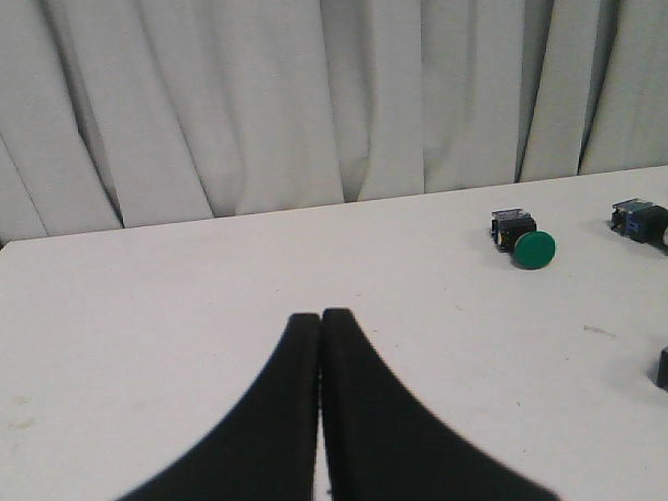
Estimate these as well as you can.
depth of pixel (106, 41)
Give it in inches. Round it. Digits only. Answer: 22
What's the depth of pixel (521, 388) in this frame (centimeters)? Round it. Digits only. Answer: 38
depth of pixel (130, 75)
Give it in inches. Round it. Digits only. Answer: 22
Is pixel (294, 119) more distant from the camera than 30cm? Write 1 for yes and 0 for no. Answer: 1
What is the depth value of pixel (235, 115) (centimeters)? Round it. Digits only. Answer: 61
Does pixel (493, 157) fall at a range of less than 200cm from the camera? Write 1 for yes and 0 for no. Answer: 1
